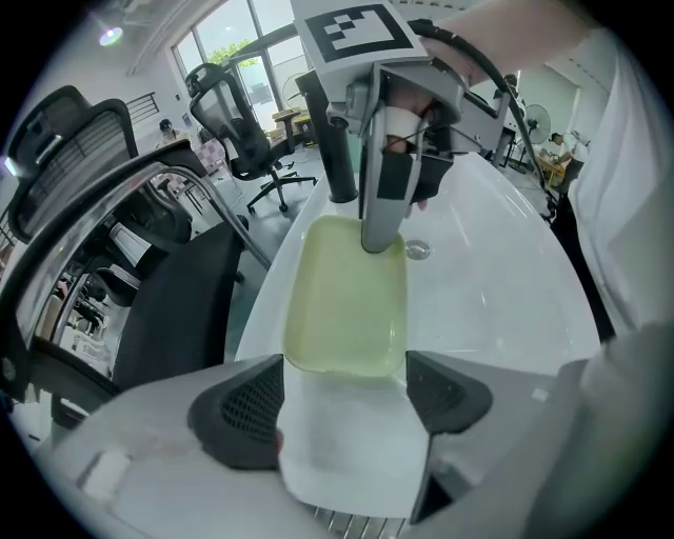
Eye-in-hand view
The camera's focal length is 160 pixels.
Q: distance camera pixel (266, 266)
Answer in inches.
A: 16.2
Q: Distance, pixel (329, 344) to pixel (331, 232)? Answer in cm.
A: 8.5
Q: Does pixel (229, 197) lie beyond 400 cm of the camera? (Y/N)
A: N
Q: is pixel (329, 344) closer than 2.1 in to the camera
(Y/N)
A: N
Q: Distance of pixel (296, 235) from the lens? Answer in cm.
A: 18.3
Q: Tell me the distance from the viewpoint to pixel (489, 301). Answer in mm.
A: 199
